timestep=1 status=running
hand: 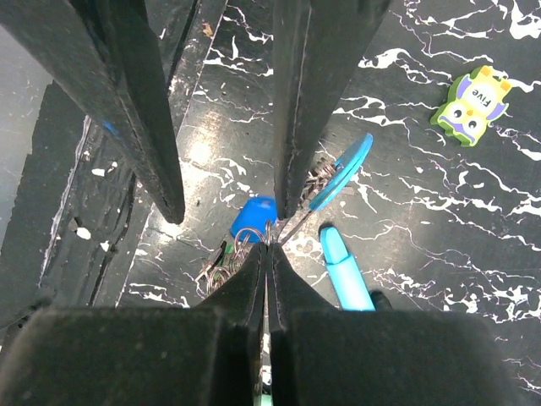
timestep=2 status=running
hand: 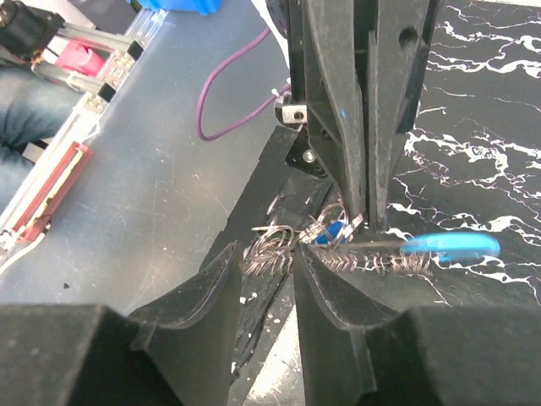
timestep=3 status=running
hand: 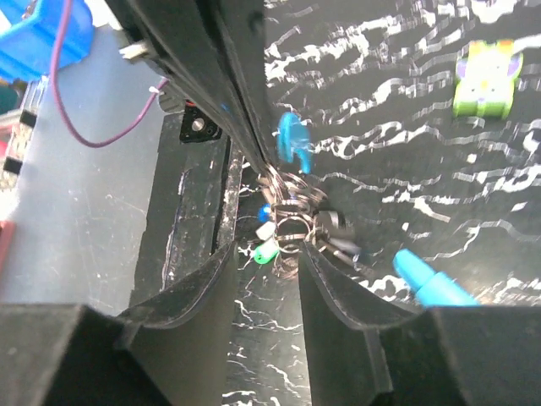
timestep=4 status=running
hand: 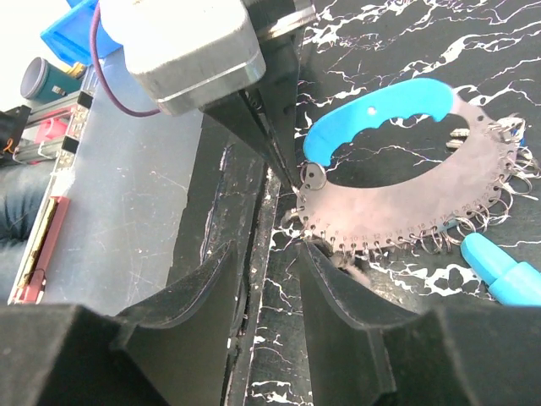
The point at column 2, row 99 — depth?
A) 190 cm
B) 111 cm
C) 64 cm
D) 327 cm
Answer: A
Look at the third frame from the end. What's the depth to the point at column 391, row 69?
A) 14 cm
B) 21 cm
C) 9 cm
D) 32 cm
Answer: A
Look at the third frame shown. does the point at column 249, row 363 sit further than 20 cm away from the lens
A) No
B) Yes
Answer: B
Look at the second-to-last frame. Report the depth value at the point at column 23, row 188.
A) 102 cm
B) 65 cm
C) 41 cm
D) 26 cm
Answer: B
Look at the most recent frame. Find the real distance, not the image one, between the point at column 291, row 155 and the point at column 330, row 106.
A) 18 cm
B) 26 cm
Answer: A
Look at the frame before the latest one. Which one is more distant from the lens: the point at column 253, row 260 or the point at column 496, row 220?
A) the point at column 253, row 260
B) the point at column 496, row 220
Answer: A
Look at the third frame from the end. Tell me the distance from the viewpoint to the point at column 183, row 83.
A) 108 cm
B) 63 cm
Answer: B
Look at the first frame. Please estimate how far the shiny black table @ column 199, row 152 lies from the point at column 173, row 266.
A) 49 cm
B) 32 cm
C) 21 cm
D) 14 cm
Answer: D
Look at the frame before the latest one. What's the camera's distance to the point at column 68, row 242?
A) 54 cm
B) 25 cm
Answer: A
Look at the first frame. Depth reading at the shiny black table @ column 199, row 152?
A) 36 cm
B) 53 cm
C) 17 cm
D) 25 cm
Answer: A
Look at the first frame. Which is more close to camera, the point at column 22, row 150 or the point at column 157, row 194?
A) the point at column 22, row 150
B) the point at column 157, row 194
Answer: B
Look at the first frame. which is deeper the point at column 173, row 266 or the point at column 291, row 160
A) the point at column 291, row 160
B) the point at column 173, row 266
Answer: B
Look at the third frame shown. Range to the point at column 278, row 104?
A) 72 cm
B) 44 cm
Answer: B
